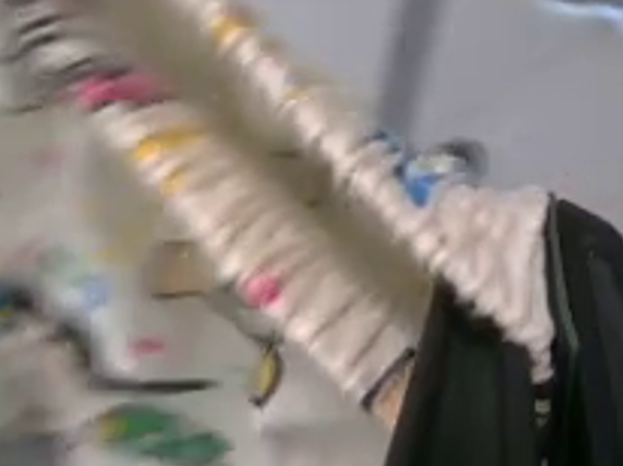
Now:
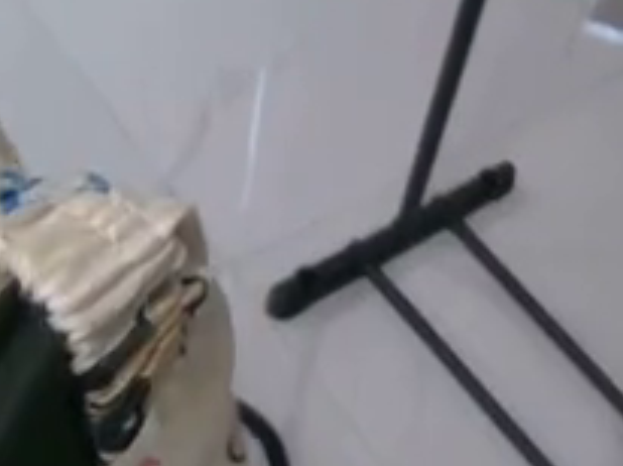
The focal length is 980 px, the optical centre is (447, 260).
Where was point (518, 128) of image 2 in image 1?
[483, 109]
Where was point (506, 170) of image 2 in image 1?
[474, 147]
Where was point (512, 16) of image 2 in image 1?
out of view
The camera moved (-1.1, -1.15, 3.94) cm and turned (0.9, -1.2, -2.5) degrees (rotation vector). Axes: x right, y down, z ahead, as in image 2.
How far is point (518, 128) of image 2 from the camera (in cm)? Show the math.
In image 1: (483, 109)
Lens distortion: small
With the camera's turn undone = (483, 109) rotated by (-0.9, 1.2, 2.5) degrees = (510, 127)
Disparity in x = 510 - 518 = -8 px, too small to triangulate
Depth by eye ≈ 143.1 cm
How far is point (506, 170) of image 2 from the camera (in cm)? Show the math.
In image 1: (474, 147)
Lens distortion: small
With the camera's turn undone = (474, 147) rotated by (-0.9, 1.2, 2.5) degrees = (499, 164)
Disparity in x = 499 - 506 = -7 px, too small to triangulate
Depth by eye ≈ 133.7 cm
